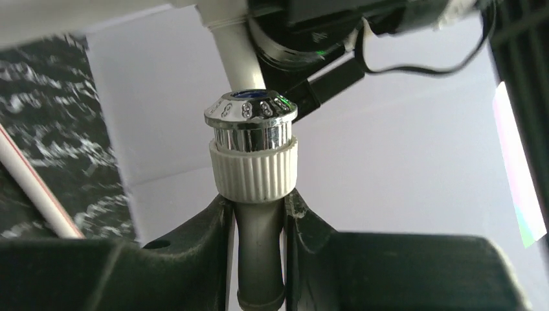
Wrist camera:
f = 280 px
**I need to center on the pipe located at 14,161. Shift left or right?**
left

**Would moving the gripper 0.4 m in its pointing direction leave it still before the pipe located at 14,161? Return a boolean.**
false

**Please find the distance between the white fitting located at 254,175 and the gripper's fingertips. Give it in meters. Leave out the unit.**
0.046

